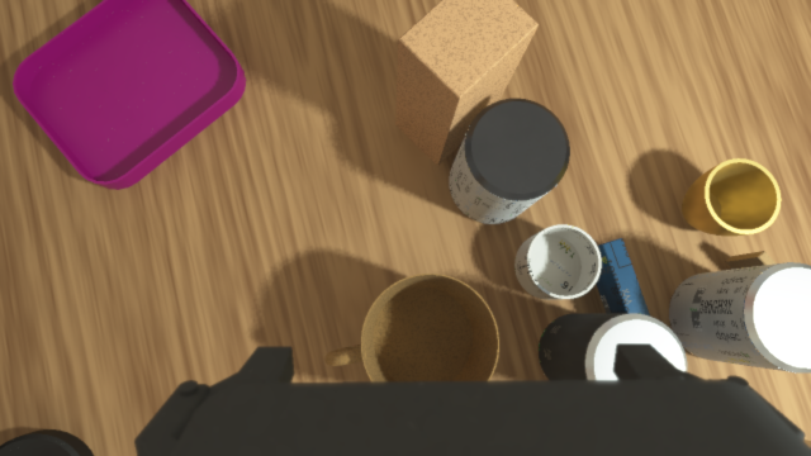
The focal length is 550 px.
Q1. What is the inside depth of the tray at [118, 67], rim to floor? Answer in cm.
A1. 1.9 centimetres

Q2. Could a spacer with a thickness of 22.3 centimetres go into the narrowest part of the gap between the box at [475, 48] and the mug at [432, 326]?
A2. no

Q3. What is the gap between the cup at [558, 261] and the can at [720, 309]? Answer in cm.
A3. 7.8 centimetres

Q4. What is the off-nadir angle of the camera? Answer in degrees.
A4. 9 degrees

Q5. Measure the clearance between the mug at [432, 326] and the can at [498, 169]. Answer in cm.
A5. 6.1 centimetres

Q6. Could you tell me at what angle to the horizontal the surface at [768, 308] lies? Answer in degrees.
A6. 0 degrees

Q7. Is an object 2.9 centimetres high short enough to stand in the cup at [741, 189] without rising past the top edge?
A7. yes

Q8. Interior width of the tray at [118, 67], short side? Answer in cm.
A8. 13.4 centimetres

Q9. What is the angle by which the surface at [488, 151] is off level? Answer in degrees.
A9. 0 degrees

